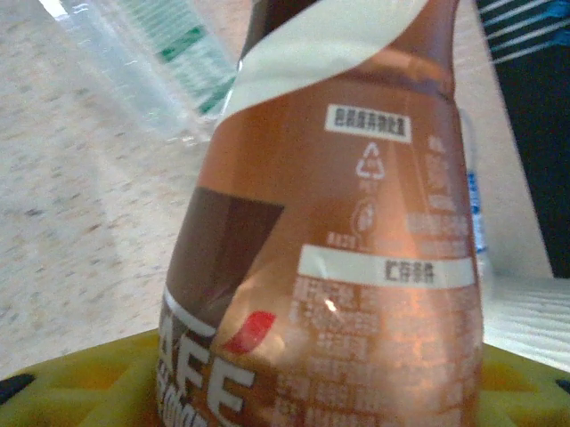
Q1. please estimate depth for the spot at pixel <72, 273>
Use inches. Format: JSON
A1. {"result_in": 6.7}

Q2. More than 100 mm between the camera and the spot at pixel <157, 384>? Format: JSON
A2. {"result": false}

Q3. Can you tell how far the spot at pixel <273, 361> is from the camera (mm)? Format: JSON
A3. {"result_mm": 46}

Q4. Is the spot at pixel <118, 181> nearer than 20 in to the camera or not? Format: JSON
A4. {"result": true}

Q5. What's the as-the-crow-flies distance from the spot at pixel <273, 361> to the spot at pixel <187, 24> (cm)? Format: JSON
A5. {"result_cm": 14.9}

